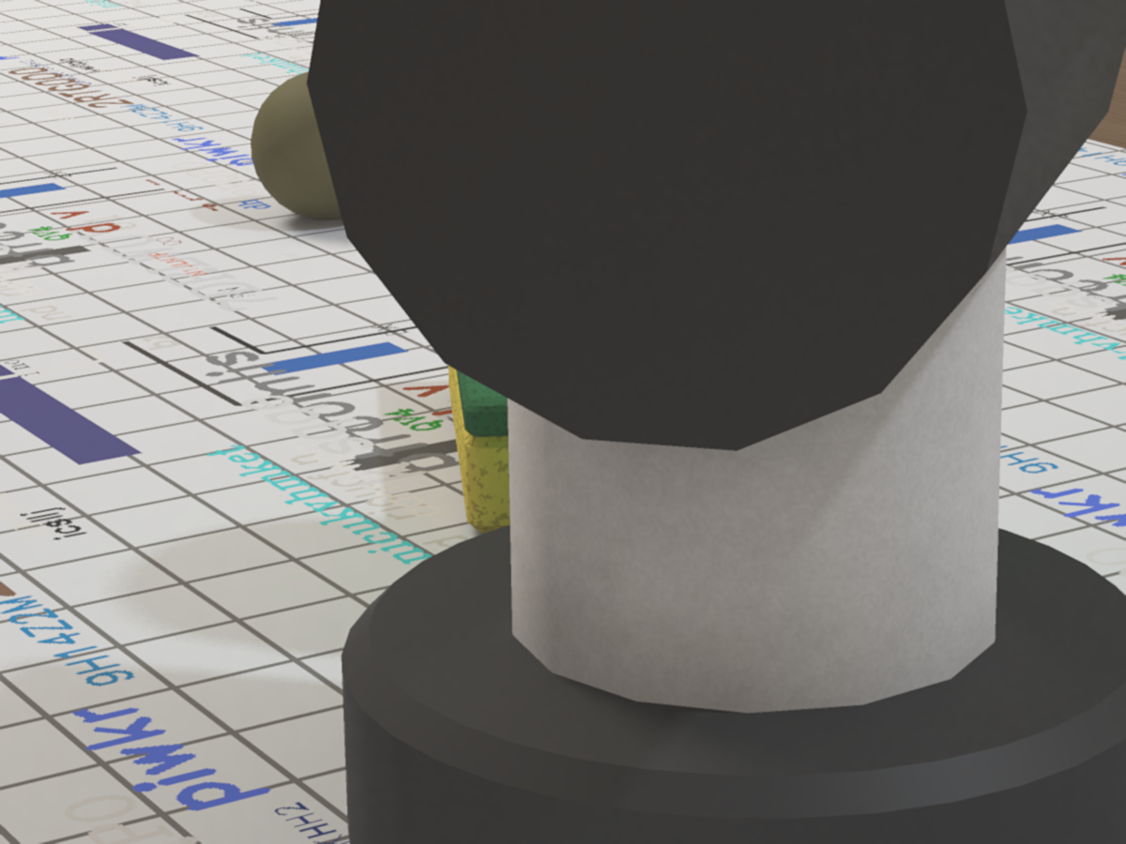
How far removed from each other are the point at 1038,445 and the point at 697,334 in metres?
0.262

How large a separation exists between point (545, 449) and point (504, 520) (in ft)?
0.548

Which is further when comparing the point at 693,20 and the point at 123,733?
the point at 123,733

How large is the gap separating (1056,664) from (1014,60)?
0.100 metres

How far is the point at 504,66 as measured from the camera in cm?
36.9

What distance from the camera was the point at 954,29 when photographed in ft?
1.149

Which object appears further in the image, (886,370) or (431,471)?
(431,471)

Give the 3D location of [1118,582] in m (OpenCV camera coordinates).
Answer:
(0.099, 0.029, 0.544)

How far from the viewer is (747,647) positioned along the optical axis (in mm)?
397

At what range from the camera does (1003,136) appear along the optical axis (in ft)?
1.155

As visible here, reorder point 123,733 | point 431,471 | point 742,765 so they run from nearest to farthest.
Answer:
point 742,765
point 123,733
point 431,471

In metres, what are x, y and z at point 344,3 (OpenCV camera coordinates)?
(-0.027, -0.051, 0.373)

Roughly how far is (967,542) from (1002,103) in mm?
78

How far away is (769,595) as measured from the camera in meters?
0.396

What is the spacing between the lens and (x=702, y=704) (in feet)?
1.318

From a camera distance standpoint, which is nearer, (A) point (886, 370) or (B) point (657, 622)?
(A) point (886, 370)

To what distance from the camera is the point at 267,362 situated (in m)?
0.687

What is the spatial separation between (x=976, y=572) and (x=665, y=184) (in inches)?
3.17

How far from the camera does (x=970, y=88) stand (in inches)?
13.84

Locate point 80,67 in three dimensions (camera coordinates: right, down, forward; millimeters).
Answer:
(-164, -120, 1033)

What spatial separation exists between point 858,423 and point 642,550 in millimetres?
33

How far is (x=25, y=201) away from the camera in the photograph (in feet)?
2.765

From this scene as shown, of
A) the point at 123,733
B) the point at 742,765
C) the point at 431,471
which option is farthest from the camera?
the point at 431,471
